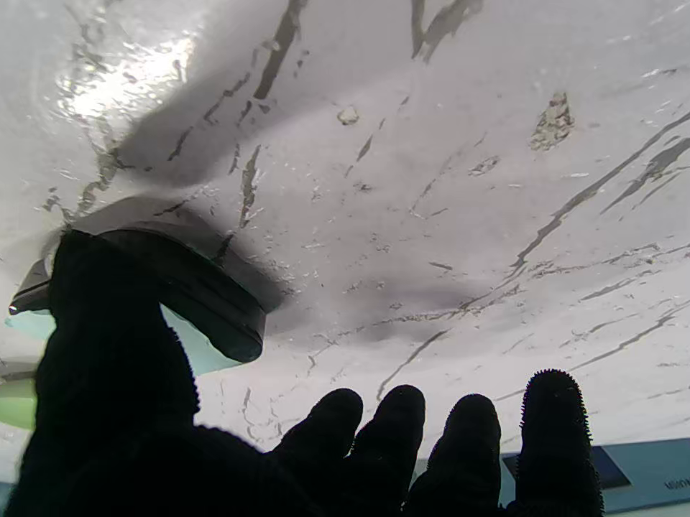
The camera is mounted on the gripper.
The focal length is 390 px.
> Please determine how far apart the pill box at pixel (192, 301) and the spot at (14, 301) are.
around 66 mm
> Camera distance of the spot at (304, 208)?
around 120 mm
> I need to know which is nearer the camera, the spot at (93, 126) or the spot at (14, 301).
the spot at (93, 126)
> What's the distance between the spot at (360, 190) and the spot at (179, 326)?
around 71 mm
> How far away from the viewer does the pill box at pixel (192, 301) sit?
around 117 mm
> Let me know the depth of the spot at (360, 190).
around 114 mm
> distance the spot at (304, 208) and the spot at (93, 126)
around 57 mm
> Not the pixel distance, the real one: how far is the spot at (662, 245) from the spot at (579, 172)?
around 52 mm
